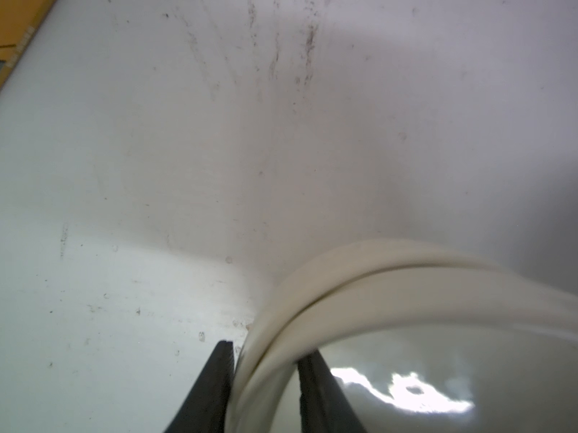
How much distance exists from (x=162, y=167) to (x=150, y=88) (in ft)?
0.117

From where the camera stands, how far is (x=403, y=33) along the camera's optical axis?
120mm

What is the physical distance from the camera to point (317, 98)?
12.0 centimetres

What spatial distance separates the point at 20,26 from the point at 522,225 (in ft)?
0.856

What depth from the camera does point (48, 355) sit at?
0.125m

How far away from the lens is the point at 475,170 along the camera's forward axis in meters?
0.133

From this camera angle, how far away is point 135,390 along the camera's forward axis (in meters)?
0.133

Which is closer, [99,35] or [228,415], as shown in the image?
[228,415]

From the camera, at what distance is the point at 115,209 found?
118 mm

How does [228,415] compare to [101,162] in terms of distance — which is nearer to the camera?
[228,415]

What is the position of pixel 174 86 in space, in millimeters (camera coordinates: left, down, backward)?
(56, -59, -112)

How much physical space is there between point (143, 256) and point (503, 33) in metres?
0.205

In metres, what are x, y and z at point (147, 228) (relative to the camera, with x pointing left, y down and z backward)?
(0.074, 0.006, -0.121)

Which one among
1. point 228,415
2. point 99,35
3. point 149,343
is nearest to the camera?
point 228,415

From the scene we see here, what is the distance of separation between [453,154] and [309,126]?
0.074 metres

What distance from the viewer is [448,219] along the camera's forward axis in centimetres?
13.6

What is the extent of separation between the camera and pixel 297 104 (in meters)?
0.120

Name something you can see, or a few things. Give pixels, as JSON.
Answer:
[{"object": "cream bowl", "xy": [412, 296]}]
